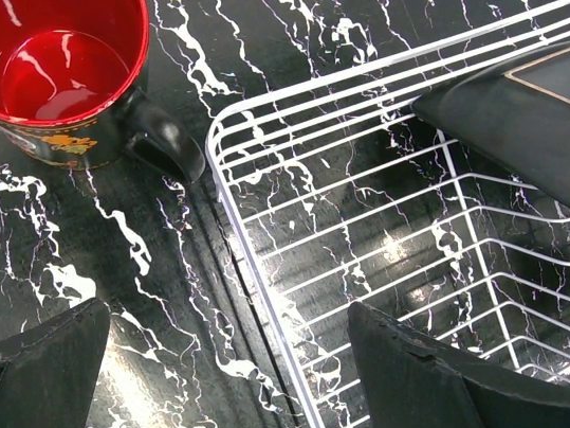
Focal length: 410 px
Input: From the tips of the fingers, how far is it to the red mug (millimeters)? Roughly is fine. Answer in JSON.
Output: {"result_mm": 240}
